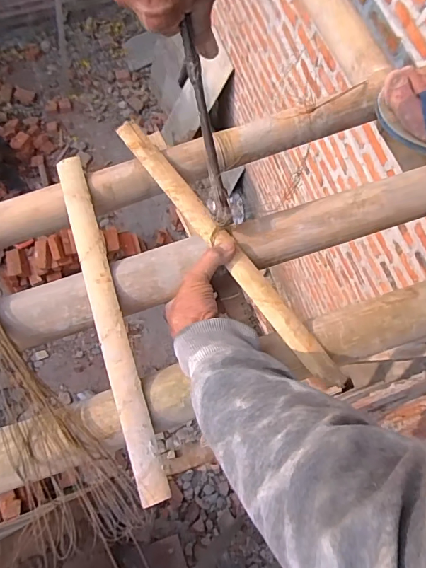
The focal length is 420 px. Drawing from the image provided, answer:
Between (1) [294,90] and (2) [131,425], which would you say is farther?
(1) [294,90]

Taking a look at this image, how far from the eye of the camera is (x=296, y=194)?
81.95 inches

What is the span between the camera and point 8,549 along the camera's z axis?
4.015 feet

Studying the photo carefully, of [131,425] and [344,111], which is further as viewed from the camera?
[344,111]

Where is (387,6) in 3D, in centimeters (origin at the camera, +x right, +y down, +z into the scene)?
(43.8, -69.7, 105.5)

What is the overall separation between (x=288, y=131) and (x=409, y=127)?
15.9cm

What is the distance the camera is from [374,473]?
0.759 feet

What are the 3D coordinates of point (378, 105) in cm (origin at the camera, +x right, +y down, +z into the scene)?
(22.7, -24.5, 57.4)

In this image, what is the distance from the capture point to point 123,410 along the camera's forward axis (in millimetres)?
417

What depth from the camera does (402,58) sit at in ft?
3.549

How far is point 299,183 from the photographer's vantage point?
79.00 inches

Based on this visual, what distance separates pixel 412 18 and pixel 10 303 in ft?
3.551

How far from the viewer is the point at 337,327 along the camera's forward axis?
45.7 centimetres

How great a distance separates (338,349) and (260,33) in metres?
1.908

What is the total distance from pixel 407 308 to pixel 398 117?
0.267 m

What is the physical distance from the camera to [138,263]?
1.585 ft

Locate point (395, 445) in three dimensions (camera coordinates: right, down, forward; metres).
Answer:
(0.115, 0.102, 0.260)

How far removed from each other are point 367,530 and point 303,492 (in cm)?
4.1

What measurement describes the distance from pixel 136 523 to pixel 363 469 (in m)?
0.254

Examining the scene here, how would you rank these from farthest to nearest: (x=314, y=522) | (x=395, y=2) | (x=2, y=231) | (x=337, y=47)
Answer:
1. (x=395, y=2)
2. (x=337, y=47)
3. (x=2, y=231)
4. (x=314, y=522)

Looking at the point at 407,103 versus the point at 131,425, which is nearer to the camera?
the point at 131,425

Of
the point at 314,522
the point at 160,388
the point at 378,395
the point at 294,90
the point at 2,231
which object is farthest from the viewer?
the point at 294,90

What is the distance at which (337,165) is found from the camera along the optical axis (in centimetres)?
161.7
